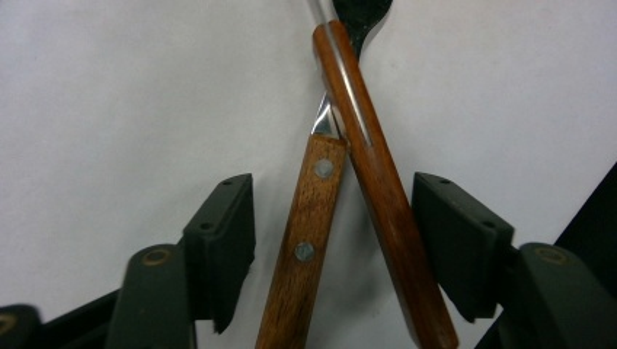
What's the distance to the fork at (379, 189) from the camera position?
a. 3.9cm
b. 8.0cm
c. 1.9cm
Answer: b
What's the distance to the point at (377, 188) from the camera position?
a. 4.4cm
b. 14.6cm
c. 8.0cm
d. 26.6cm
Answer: c
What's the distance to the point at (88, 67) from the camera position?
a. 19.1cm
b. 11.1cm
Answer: b
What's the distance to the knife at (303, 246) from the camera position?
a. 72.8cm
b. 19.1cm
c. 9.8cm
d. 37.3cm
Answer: c
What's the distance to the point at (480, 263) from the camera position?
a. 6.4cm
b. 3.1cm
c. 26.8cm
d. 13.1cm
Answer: a
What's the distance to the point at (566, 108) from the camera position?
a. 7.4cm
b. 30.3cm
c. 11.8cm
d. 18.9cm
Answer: c
